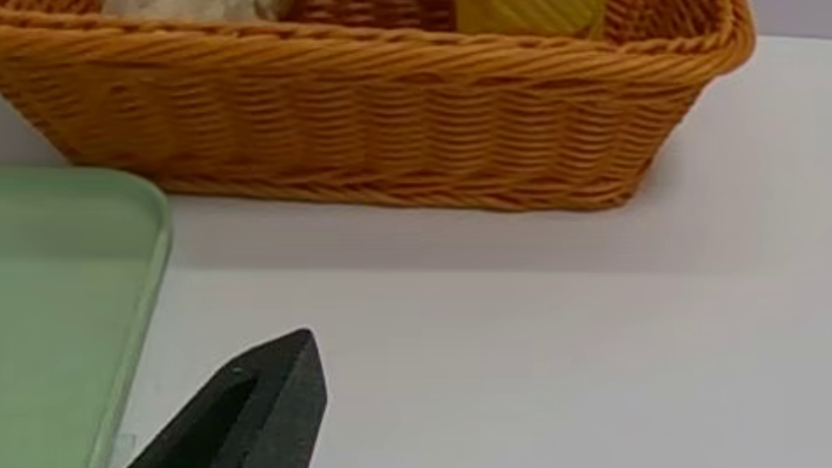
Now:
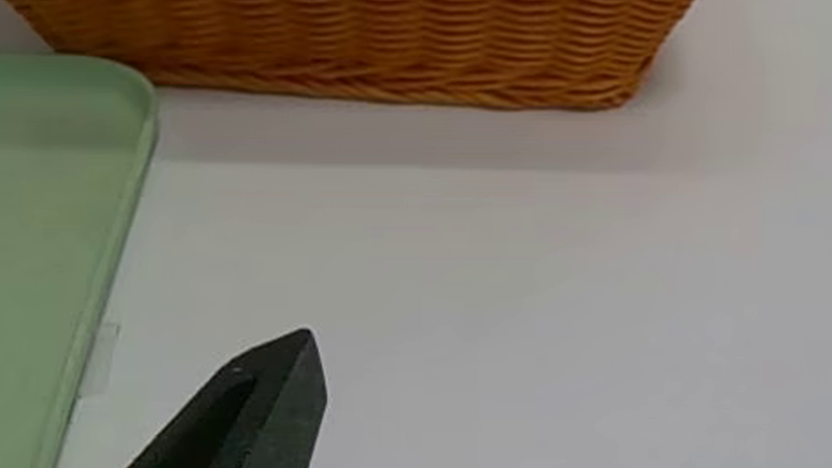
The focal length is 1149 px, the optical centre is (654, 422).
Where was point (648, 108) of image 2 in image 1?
[648, 207]
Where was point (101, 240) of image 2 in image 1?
[116, 352]
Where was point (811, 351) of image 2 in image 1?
[812, 450]
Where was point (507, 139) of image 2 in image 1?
[511, 241]
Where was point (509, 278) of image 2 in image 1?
[514, 383]
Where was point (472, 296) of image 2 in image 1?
[478, 401]
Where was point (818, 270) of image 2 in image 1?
[818, 367]
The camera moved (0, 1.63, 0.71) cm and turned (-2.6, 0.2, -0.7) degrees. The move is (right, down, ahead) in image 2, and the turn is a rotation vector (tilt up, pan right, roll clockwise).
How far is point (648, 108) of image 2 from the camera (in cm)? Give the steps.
Same point in image 1: (648, 207)
Lens distortion: small
With the camera's turn undone = (648, 207) rotated by (2.6, -0.2, 0.7) degrees = (647, 152)
Parallax in y = 152 - 108 = 44 px
Pixels from centre = 152 - 422 = -270 px
Depth = (focal length · move down - pixels from centre · move ahead) / parallax = (1149 · 1.63 - (-270) · 0.71) / 44 = (1872.87 - (-191.7)) / 44 = 2064.57 / 44 = 46.9 cm
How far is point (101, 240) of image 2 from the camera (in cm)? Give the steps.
Same point in image 1: (116, 352)
Lens distortion: small
With the camera's turn undone = (116, 352) rotated by (2.6, -0.2, 0.7) degrees = (110, 293)
Parallax in y = 293 - 240 = 53 px
Pixels from centre = 293 - 422 = -129 px
Depth = (focal length · move down - pixels from centre · move ahead) / parallax = (1149 · 1.63 - (-129) · 0.71) / 53 = (1872.87 - (-91.59)) / 53 = 1964.46 / 53 = 37.1 cm
